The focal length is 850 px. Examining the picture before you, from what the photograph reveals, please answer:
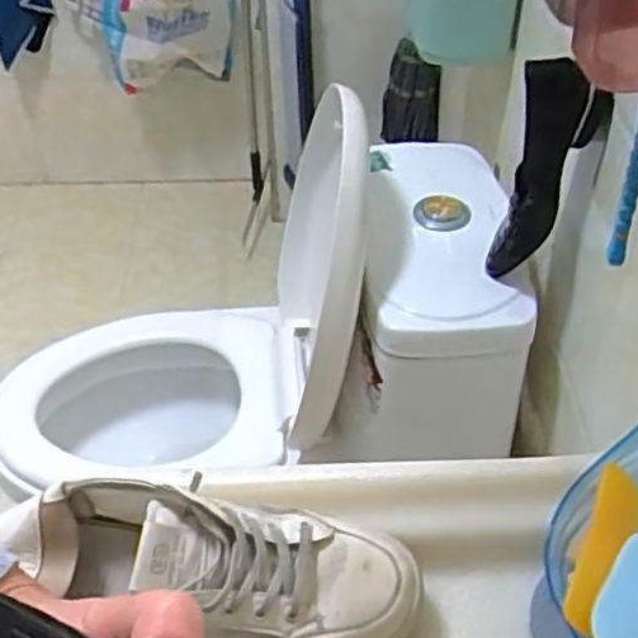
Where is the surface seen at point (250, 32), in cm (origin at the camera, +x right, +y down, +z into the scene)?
(-15.2, -64.1, 193.9)

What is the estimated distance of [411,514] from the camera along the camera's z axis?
20.88 inches

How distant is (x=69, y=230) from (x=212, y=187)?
1.268ft

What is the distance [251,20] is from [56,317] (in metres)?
0.80

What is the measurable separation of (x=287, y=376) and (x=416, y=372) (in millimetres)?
355

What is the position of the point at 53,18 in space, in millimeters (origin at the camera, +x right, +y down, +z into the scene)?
(-613, -696, 2032)

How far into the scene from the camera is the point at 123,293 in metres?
2.08

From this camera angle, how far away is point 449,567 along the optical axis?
528 mm

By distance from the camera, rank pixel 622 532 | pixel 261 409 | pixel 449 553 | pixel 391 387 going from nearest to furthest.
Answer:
pixel 622 532 < pixel 449 553 < pixel 391 387 < pixel 261 409

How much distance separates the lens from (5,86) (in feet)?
7.01

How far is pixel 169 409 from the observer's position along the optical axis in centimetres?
130.1

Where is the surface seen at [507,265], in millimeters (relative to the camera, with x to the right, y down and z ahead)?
(204, -57, 911)

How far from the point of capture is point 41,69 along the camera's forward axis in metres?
2.15

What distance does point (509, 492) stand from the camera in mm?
528

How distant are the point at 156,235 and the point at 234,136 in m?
0.32

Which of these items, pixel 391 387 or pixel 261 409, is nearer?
pixel 391 387

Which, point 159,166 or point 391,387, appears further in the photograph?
point 159,166

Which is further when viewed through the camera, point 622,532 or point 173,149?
point 173,149

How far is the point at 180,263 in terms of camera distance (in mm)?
2143

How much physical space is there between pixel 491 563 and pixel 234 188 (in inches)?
73.37

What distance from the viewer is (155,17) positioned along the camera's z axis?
182.6 cm

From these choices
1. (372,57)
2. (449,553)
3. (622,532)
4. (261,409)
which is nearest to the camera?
(622,532)

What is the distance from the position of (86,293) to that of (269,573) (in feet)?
5.64
